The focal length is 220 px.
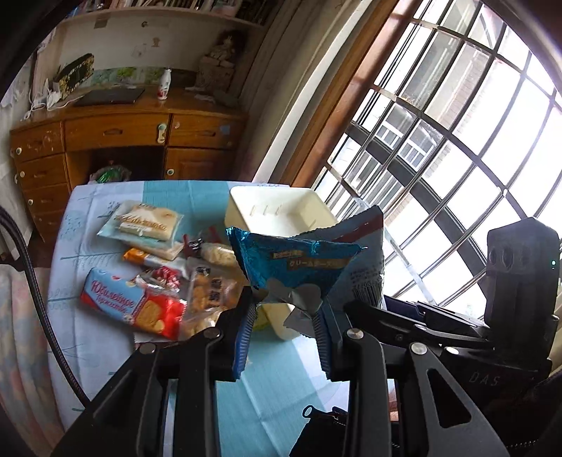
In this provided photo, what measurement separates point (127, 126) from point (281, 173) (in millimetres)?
707

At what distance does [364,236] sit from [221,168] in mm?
1014

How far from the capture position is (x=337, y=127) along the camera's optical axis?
0.746 m

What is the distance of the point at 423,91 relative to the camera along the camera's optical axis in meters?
0.453

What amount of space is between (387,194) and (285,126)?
1.416 ft

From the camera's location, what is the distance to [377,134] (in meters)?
0.644

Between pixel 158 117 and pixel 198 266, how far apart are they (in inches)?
27.34

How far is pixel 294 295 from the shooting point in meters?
0.100

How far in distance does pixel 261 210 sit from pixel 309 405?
0.443m

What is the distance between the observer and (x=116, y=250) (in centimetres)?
32.6

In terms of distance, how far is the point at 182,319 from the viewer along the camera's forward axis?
284 millimetres

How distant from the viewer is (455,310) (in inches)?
17.86

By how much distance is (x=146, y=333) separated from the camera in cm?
26.2

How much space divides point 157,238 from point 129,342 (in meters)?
0.189

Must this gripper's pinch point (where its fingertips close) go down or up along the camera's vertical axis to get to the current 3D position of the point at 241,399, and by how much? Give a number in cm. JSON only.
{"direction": "down", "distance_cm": 21.2}

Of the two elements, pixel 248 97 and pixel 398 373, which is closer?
pixel 398 373

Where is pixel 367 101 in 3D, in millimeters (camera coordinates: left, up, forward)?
(-332, 515, 650)

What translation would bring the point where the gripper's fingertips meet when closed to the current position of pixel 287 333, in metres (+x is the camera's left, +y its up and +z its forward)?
(-0.013, -0.119, 0.199)

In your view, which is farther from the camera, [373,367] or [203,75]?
[203,75]

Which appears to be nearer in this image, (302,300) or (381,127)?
(302,300)

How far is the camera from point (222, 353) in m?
0.071

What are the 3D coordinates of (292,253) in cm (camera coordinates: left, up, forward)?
(-0.6, -0.7, 9.6)

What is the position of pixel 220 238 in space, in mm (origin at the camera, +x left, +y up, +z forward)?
(127, 1, 453)

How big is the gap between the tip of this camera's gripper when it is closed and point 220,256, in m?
0.245

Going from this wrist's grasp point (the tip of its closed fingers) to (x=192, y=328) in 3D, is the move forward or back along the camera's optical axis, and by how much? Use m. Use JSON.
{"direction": "forward", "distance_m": 0.131}

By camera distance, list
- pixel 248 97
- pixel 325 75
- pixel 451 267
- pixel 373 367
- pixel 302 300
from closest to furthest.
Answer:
1. pixel 373 367
2. pixel 302 300
3. pixel 451 267
4. pixel 325 75
5. pixel 248 97

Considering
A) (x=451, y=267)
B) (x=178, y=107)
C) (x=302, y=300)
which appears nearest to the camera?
(x=302, y=300)
